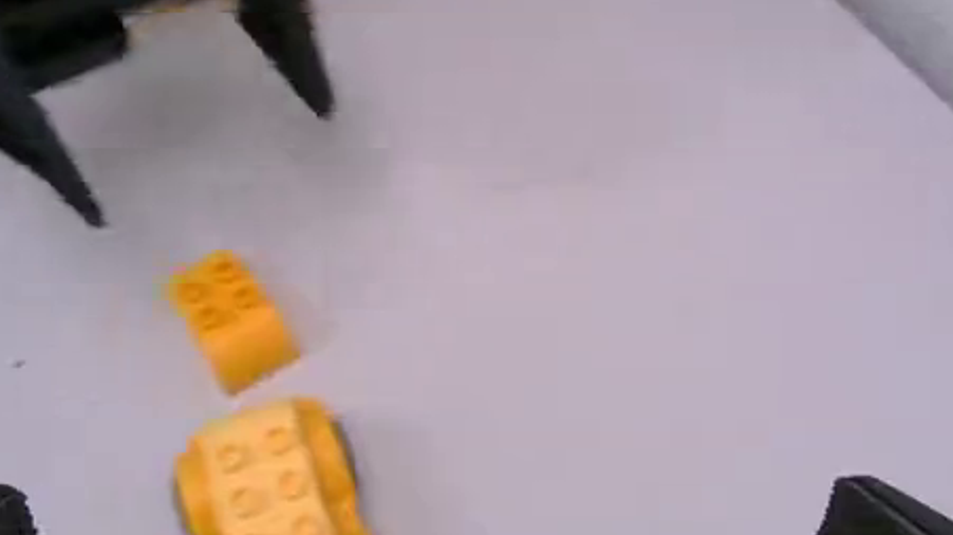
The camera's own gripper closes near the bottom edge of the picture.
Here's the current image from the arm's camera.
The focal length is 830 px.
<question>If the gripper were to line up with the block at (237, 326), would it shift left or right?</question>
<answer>left</answer>
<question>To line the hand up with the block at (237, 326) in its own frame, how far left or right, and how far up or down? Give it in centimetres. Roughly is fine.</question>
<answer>left: 8 / down: 11</answer>
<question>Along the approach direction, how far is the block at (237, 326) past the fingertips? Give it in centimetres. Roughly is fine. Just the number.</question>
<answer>21</answer>
